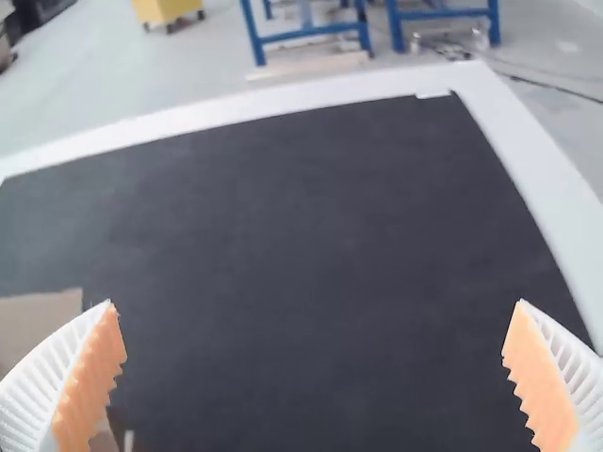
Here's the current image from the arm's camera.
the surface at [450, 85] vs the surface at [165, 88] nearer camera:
the surface at [450, 85]
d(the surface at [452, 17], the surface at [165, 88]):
2002 mm
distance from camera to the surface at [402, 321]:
541 mm
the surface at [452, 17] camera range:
3089 mm
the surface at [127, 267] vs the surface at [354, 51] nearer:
the surface at [127, 267]
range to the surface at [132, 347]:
571 mm
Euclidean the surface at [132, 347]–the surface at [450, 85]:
764 mm
